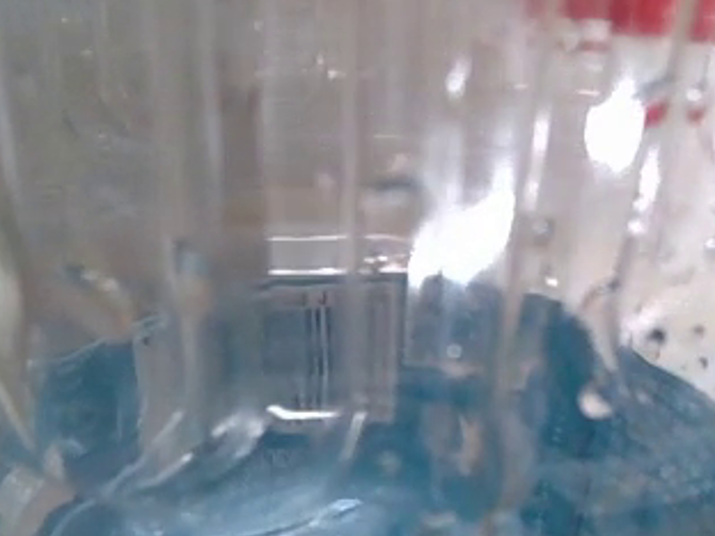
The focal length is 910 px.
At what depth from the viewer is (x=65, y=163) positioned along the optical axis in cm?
10.0

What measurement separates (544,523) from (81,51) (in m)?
0.070

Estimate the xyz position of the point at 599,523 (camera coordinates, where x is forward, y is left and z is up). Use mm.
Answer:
(66, -18, -19)

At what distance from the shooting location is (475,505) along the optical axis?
2.55 inches

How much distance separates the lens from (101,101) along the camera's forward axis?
101 mm

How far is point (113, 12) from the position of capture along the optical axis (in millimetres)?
99

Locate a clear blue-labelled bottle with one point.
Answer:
(374,333)

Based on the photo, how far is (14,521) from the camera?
66 millimetres

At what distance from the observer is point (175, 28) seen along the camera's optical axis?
10.2cm

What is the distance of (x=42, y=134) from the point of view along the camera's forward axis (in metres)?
0.100

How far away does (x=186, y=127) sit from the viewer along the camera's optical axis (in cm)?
10.4

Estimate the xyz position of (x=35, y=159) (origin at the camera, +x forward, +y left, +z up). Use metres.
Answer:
(0.100, 0.035, 0.012)
